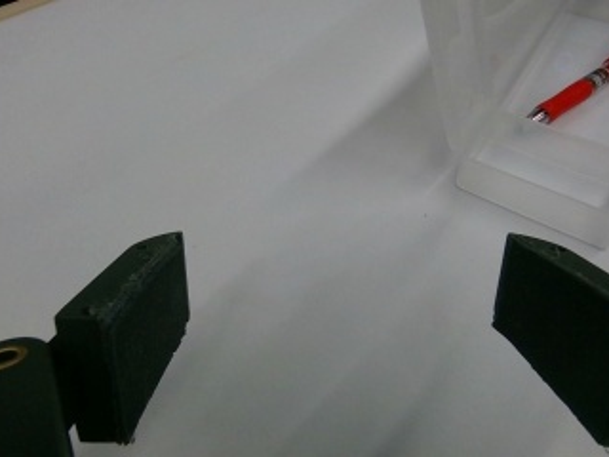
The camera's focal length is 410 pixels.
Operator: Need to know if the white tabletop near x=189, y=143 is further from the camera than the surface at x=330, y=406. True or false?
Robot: true
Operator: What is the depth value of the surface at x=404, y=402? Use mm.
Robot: 143 millimetres
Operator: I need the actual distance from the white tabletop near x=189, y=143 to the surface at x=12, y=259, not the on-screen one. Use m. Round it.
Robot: 0.10 metres
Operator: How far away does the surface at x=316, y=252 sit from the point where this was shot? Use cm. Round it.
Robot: 18 centimetres
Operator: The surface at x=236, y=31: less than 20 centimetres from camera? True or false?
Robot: false
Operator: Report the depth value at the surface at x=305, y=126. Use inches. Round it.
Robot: 9 inches
